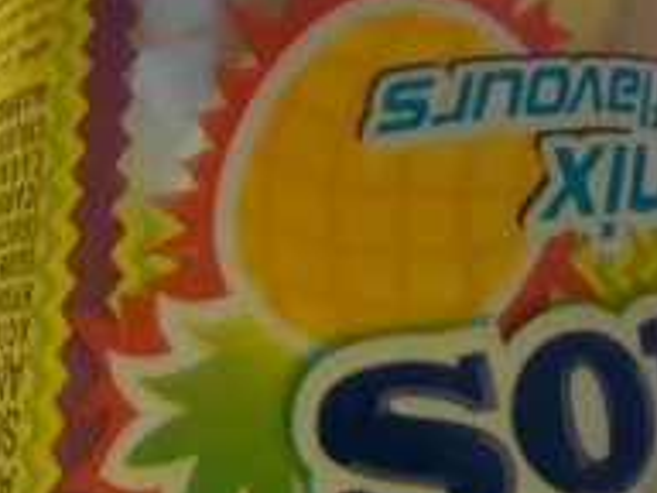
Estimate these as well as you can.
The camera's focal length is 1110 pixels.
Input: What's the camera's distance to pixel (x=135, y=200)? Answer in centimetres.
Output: Roughly 6.6 centimetres from the viewpoint.
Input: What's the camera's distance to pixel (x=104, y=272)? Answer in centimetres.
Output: Roughly 6.5 centimetres from the viewpoint.
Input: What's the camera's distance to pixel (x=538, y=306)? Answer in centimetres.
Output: Roughly 6.4 centimetres from the viewpoint.
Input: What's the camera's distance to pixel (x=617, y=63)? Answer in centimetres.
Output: Roughly 7.0 centimetres from the viewpoint.
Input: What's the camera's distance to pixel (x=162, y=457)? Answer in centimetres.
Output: Roughly 6.2 centimetres from the viewpoint.
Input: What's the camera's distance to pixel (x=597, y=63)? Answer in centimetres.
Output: Roughly 6.9 centimetres from the viewpoint.
